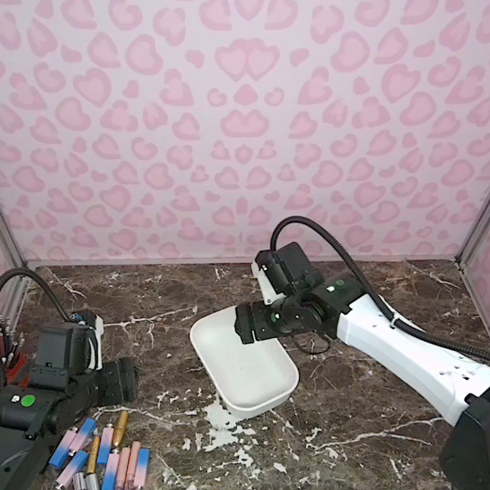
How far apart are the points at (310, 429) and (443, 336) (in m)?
0.406
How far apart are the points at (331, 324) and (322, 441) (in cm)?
39.9
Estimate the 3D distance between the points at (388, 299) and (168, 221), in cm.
58.4
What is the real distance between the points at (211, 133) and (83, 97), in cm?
26.9
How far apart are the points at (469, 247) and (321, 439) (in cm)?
68.4
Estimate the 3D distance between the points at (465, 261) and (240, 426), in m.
0.783
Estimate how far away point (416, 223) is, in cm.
119.3
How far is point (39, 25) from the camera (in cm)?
84.7
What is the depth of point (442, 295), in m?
1.168
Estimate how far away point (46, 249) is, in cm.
125.5
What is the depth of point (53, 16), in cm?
83.7
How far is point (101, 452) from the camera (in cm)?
89.7
